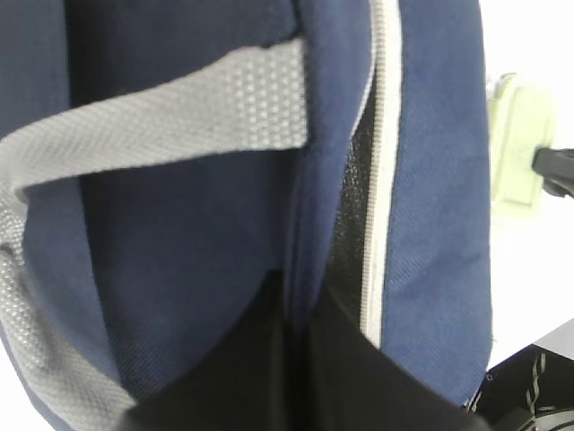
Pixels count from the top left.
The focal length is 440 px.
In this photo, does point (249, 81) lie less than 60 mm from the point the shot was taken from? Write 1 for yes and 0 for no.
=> 0
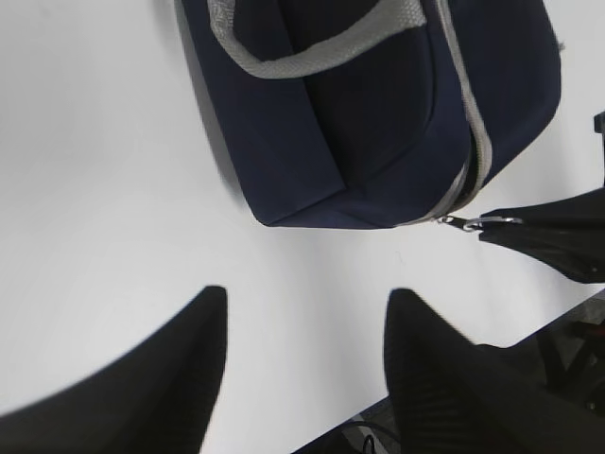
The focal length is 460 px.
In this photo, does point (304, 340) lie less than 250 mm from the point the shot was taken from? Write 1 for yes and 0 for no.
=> 0
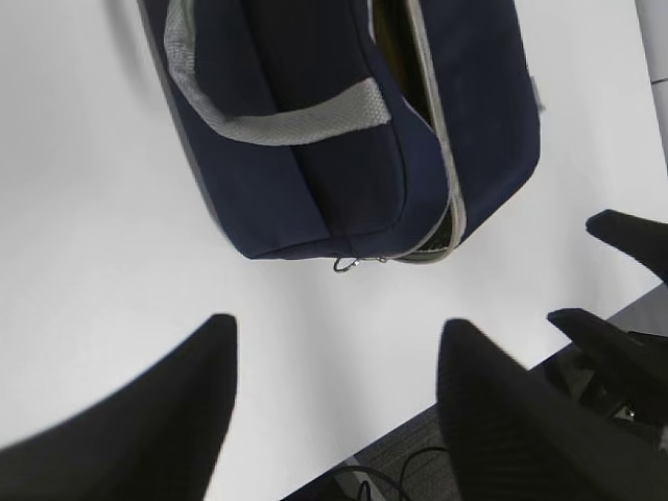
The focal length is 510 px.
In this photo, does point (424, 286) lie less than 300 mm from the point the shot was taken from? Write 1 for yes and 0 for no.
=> 0
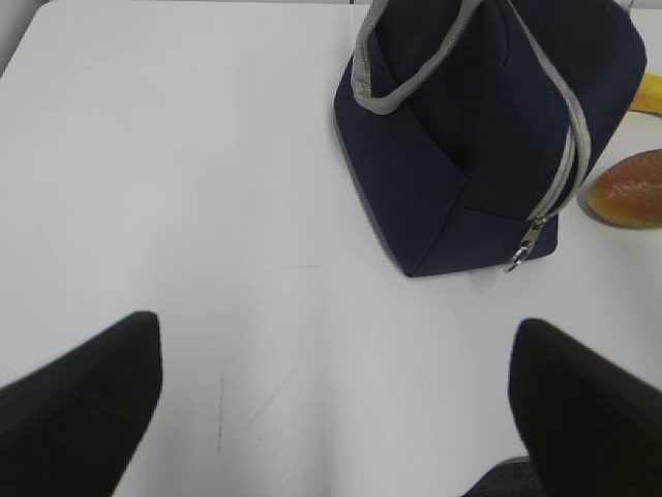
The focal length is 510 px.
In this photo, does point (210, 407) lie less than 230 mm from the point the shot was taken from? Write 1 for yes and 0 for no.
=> 0
